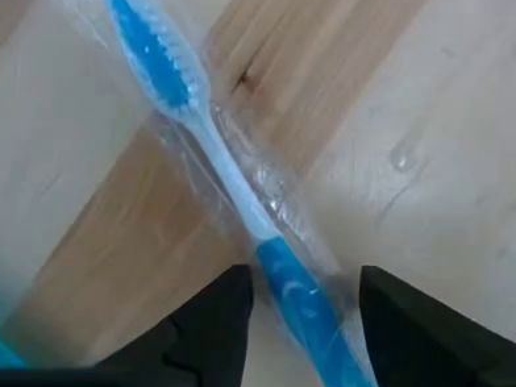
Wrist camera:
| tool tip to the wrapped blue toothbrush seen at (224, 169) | 0.037 m |
